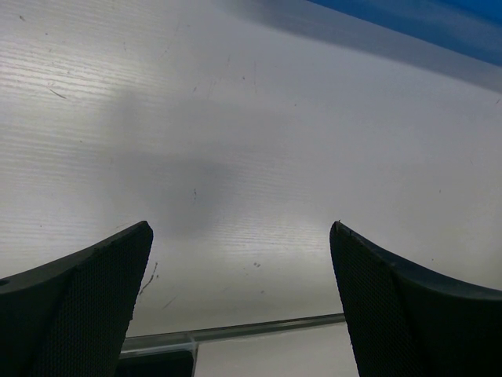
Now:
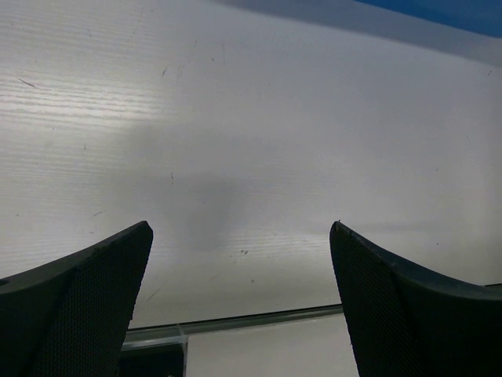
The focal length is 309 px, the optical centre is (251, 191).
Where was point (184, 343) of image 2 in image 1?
[194, 350]
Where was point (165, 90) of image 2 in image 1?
[193, 103]
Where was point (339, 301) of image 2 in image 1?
[340, 309]
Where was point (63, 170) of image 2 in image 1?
[86, 181]
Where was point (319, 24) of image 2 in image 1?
[348, 44]
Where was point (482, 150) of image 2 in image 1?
[484, 172]
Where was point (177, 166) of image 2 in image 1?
[200, 179]
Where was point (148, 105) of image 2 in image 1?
[176, 118]
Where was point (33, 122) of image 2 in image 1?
[59, 131]
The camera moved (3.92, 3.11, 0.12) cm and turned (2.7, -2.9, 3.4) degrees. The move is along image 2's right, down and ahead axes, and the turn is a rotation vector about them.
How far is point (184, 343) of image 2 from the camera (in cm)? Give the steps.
Same point in image 1: (194, 350)
Lens distortion: small
Corrected for the turn = (194, 350) rotated by (-2.7, 2.9, -3.4) degrees = (219, 370)
Parallax in x = 219 - 184 = 35 px
Pixels from centre = 219 - 251 = -32 px
Depth = (focal length × move right - pixels from centre × move ahead) / parallax = (309 × 3.92 - (-32) × 0.12) / 35 = (1211.28 - (-3.84)) / 35 = 1215.12 / 35 = 34.7 cm
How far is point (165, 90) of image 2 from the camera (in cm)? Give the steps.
Same point in image 1: (193, 103)
Lens distortion: small
Corrected for the turn = (193, 103) rotated by (-2.7, 2.9, -3.4) degrees = (205, 122)
Parallax in x = 205 - 165 = 40 px
Pixels from centre = 205 - 251 = -46 px
Depth = (focal length × move right - pixels from centre × move ahead) / parallax = (309 × 3.92 - (-46) × 0.12) / 40 = (1211.28 - (-5.52)) / 40 = 1216.8 / 40 = 30.4 cm
